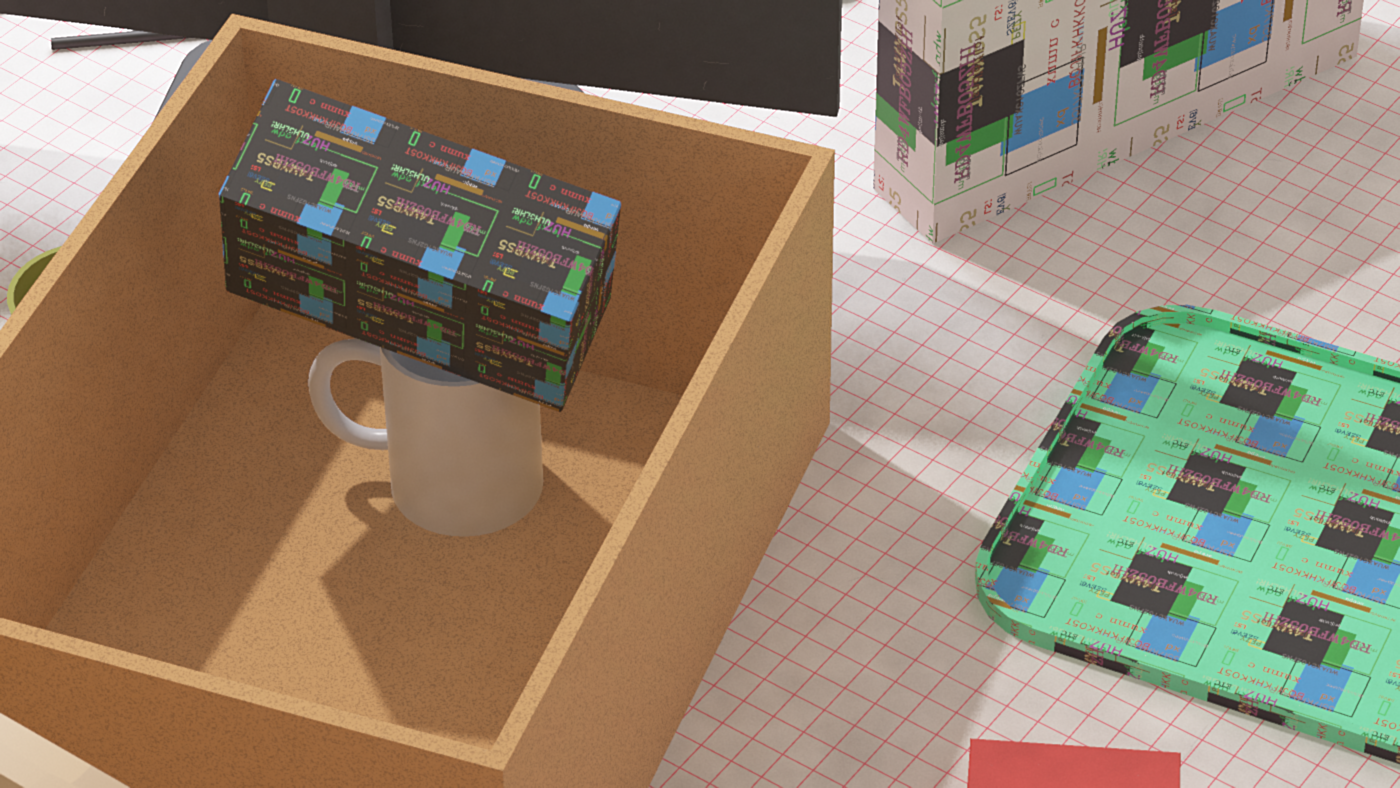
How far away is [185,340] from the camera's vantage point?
1937 millimetres

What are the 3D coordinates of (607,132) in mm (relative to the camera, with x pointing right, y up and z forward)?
(-43, 120, 1874)

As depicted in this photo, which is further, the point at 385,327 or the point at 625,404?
the point at 625,404

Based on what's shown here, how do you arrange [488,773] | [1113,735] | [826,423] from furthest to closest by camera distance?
[826,423] → [1113,735] → [488,773]

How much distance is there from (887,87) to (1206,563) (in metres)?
0.308

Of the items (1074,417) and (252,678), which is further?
(1074,417)

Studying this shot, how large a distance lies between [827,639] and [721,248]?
19.1cm

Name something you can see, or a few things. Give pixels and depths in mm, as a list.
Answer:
- box (418, 244): 1763 mm

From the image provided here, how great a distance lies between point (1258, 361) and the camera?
1985 millimetres

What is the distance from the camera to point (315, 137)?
1783mm

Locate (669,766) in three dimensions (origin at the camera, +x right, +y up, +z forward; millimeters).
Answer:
(-13, -164, 1797)

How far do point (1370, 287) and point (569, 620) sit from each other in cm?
57.5

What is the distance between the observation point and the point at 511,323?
177.4 cm

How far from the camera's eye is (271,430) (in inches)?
76.91

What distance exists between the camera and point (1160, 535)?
6.224 feet

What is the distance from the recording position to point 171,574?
188.3 centimetres

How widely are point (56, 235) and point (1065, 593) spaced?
558mm

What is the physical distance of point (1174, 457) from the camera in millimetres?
1936
